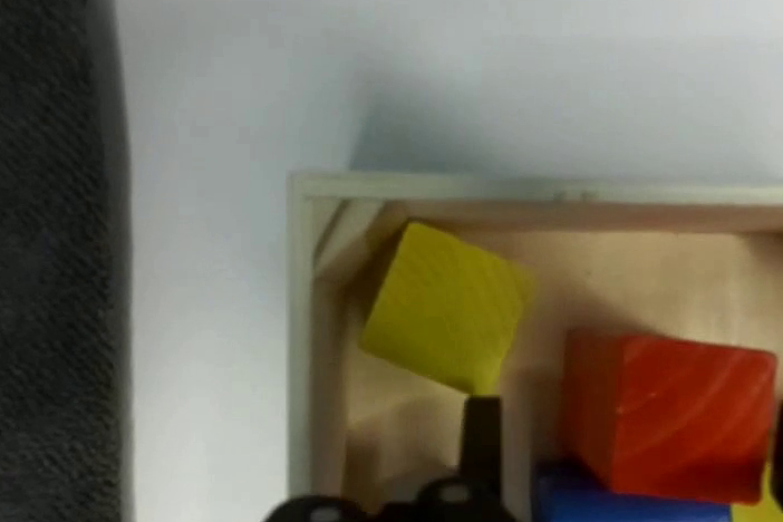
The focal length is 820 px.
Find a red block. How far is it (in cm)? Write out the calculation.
Position in the image: (667, 400)
Endpoints: (660, 495), (674, 340)
Apparent span = √((674 − 660)² + (495 − 340)²) = 156 px
True span ≈ 2.9 cm
Distance from the camera = focal length × true span / apparent span = 820 × 2.9 / 156 = 15.2 cm
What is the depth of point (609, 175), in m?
0.209
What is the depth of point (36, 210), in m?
0.186
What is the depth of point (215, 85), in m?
0.200
